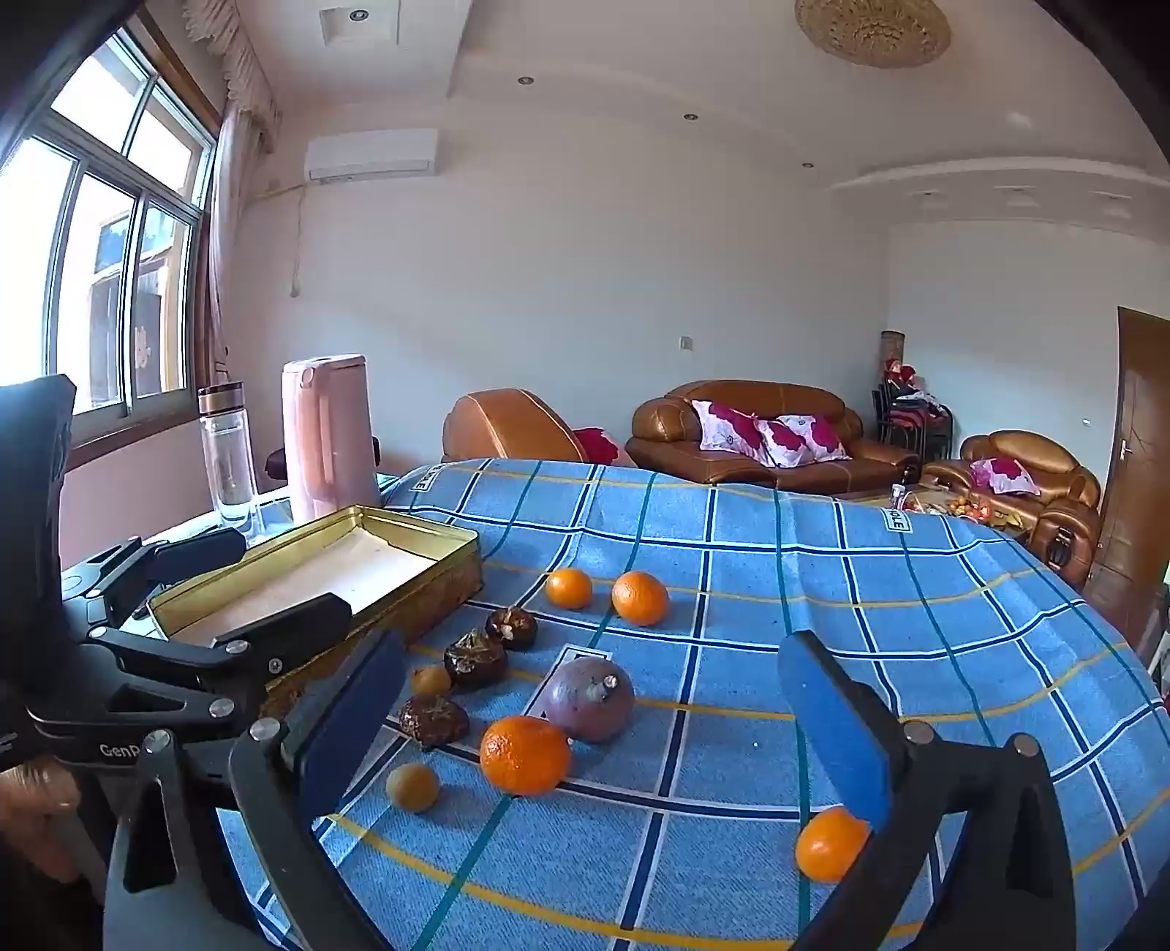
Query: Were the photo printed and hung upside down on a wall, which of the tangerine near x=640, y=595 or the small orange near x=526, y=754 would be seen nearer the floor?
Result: The tangerine.
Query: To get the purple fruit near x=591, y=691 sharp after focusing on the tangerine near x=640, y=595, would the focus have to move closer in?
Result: Yes.
